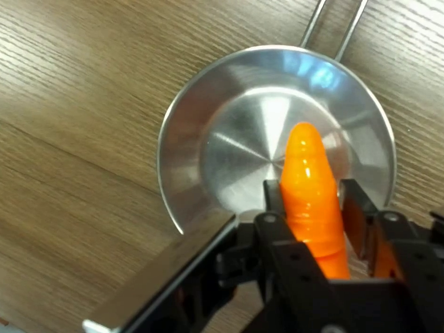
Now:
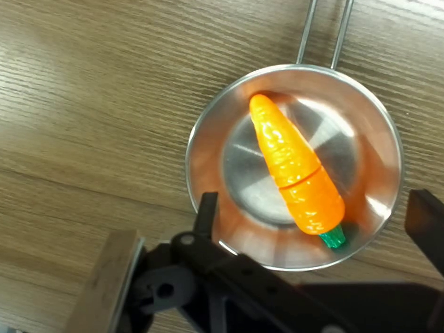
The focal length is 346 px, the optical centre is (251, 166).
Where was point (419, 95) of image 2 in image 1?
[424, 113]
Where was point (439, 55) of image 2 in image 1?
out of view
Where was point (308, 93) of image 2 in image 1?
[308, 86]
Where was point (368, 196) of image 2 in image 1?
hidden
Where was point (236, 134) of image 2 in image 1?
[222, 117]
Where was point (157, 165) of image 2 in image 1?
[132, 134]
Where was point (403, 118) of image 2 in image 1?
[403, 134]
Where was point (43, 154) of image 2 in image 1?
[17, 99]
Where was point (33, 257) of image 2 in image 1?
out of view
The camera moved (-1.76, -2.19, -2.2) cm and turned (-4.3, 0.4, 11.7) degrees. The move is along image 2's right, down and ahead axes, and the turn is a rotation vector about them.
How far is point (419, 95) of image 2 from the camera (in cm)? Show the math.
Same point in image 1: (424, 113)
Lens distortion: small
With the camera's turn undone = (424, 113) rotated by (4.3, -0.4, -11.7) degrees = (407, 52)
Parallax in y = 52 - 95 = -43 px
Pixels from centre = 52 - 166 = -114 px
Depth = (focal length * move down - pixels from centre * move ahead) / parallax = (346 * (-2.19) - (-114) * (-2.2)) / (-43) = (-757.74 - 250.8) / (-43) = -1008.54 / (-43) = 23.5 cm
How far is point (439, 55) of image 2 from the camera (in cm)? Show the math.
Same point in image 1: out of view, so can't triangulate
Estimated depth: about 22.3 cm
